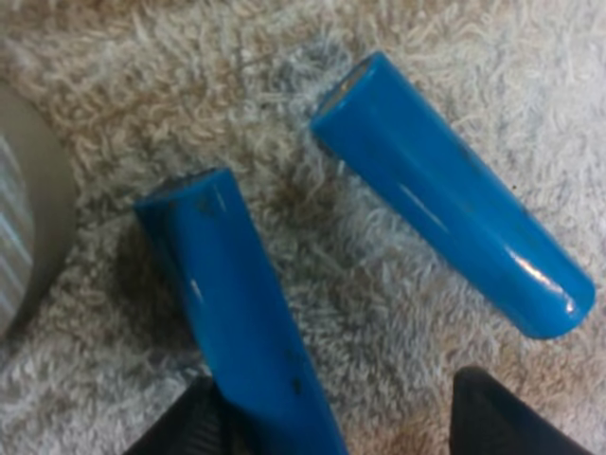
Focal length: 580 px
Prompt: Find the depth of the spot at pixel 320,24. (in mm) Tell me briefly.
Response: Roughly 107 mm.

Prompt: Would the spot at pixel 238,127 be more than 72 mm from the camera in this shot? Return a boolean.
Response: true

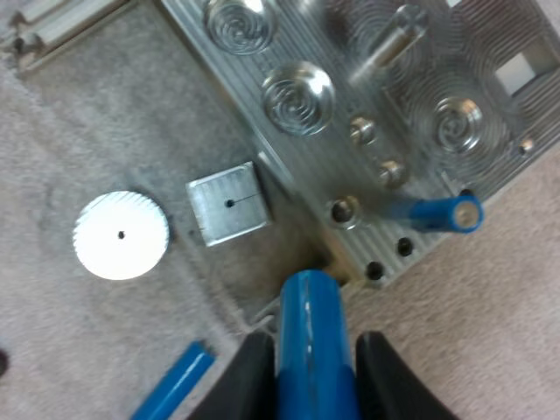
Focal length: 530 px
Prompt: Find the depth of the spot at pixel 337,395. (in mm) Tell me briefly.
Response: Roughly 95 mm.

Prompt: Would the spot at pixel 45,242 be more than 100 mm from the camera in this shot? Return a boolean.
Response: true

